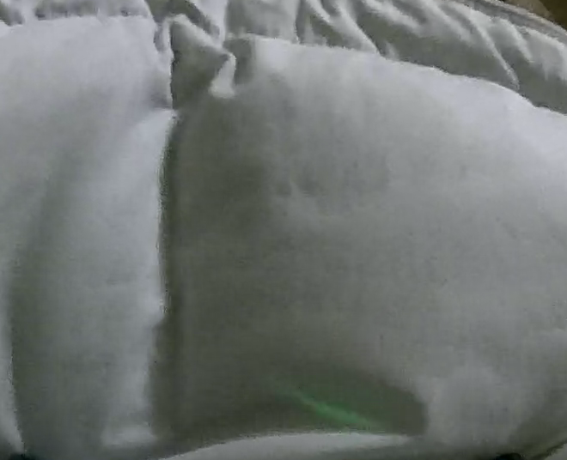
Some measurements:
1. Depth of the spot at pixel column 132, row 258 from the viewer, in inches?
3.9 in
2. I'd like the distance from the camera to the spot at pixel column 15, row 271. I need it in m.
0.096 m
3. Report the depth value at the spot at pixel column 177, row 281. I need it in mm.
99 mm
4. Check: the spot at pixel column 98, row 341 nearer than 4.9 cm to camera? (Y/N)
N
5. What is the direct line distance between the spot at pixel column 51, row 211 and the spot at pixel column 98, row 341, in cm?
2.7 cm
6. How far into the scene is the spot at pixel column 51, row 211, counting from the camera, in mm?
97 mm
